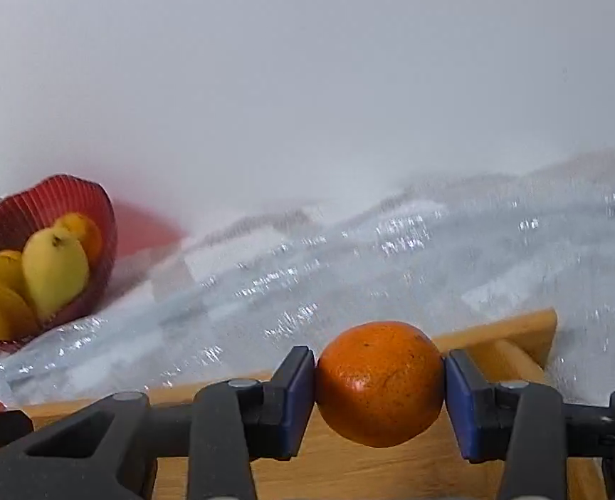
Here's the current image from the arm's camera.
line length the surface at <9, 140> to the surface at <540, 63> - 65.1 centimeters.
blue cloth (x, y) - No blue cloth in view.
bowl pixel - <59, 204>
